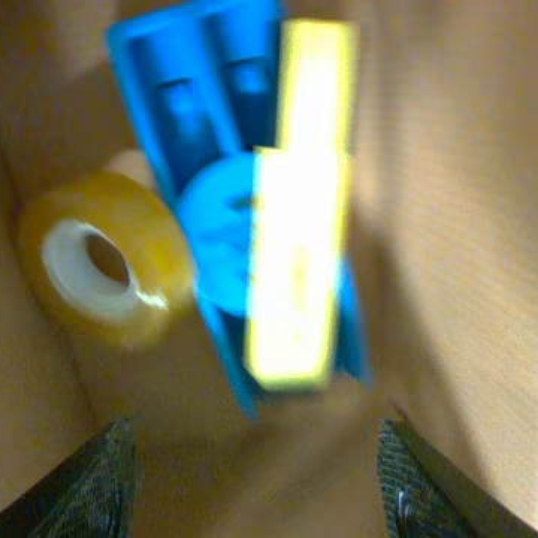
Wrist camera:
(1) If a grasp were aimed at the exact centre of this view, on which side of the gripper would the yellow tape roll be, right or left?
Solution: left
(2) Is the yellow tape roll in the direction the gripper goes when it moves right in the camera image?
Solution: no
